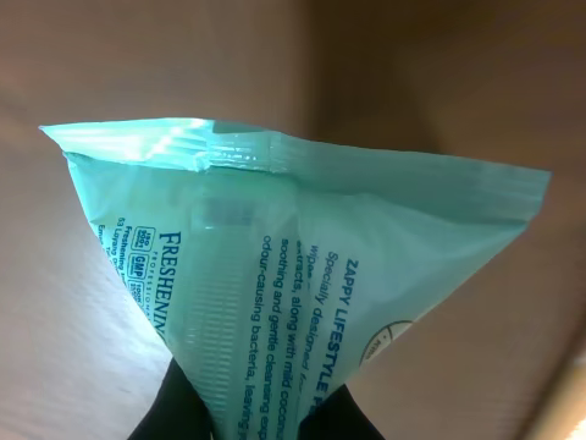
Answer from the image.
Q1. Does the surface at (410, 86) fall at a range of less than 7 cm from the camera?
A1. no

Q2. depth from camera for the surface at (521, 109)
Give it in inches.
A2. 6.3 in

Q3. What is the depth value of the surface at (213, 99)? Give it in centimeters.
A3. 16.3 cm

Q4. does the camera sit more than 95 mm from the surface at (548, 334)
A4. yes

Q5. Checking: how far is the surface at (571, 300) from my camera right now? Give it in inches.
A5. 7.2 in

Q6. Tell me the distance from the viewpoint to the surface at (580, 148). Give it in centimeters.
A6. 16.2 cm

